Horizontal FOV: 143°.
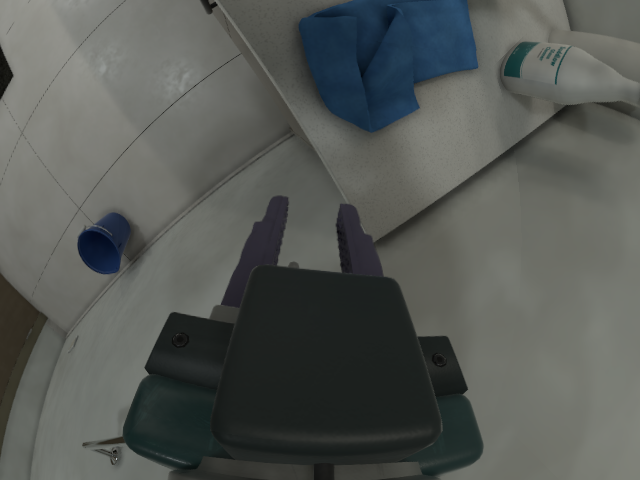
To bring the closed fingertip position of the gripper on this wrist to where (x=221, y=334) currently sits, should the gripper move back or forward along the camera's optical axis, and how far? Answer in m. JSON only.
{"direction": "back", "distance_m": 0.110}

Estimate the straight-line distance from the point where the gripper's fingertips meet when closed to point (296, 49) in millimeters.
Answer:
165

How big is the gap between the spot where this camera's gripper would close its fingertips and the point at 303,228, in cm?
31.4

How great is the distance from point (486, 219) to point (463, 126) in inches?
5.01

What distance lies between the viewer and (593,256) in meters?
0.162

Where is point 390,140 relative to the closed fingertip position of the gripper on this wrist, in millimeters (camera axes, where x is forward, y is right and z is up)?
(104, 85, 95)

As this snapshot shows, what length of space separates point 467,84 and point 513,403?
356mm

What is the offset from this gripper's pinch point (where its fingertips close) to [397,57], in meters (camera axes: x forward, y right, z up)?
(0.020, 0.076, 0.149)

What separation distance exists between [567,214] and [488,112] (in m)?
0.177

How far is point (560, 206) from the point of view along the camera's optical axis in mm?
222

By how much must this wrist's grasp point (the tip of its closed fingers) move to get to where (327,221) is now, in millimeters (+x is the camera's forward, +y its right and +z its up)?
(289, 18, 14)

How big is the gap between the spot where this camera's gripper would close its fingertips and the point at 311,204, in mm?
366

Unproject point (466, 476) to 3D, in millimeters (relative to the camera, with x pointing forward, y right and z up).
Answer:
(117, 116, -188)

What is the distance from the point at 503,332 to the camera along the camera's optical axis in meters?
0.186

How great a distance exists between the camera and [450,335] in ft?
0.709

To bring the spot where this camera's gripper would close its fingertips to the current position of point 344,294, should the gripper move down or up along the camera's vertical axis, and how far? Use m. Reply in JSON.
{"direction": "down", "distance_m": 0.029}

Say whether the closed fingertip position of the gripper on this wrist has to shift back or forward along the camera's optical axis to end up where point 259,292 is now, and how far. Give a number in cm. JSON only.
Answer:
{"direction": "back", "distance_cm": 12.4}

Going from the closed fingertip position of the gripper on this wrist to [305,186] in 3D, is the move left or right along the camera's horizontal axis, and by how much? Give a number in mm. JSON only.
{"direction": "left", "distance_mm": 30}

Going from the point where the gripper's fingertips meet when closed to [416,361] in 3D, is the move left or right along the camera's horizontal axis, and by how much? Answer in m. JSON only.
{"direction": "right", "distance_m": 0.020}

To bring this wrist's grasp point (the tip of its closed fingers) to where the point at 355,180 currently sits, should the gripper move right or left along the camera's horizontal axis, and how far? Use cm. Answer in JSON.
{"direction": "right", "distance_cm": 4.5}
